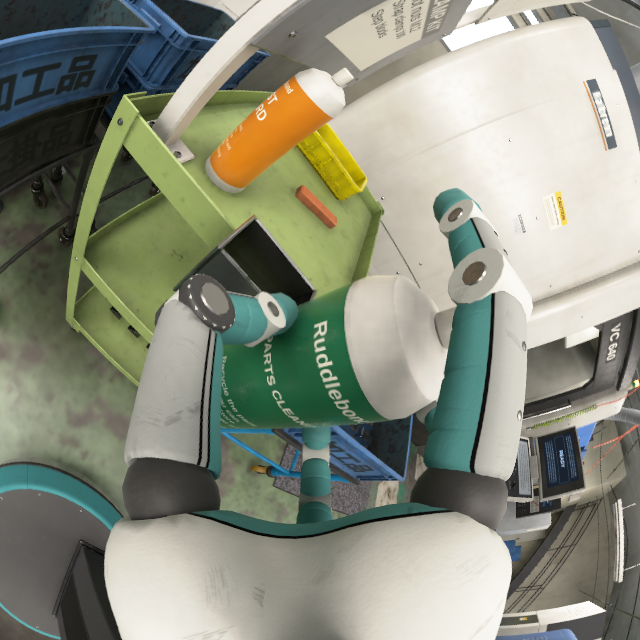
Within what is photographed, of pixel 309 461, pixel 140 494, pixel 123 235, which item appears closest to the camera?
pixel 140 494

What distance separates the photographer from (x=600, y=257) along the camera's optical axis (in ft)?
2.627

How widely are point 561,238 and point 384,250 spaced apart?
85.4 centimetres

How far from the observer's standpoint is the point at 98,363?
0.764 meters

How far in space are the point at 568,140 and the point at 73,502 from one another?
6.493ft

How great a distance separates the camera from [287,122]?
0.748 feet

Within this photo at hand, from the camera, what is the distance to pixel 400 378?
0.092 meters

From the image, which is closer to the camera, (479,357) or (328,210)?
(479,357)

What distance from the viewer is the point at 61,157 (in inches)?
13.57

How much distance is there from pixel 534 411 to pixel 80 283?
117.63 inches

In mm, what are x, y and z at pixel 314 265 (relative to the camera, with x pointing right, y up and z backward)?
(-9, 85, -421)

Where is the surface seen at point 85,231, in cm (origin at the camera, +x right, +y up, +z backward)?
(-38.1, 14.4, -31.5)

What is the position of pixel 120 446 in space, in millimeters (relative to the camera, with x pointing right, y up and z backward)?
(-718, -455, -732)

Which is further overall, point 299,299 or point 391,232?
point 391,232

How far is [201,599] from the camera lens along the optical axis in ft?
0.063

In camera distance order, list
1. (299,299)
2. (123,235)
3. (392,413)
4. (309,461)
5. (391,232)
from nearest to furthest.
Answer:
(392,413), (309,461), (299,299), (123,235), (391,232)

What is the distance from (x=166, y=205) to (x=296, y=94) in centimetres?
53.9

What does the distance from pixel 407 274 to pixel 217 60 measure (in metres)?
1.190

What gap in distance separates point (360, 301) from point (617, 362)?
2.401 metres

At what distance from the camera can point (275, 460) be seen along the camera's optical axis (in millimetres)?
1263

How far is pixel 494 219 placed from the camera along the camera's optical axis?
928 mm

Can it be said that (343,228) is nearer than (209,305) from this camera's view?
No

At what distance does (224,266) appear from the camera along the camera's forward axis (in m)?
0.203
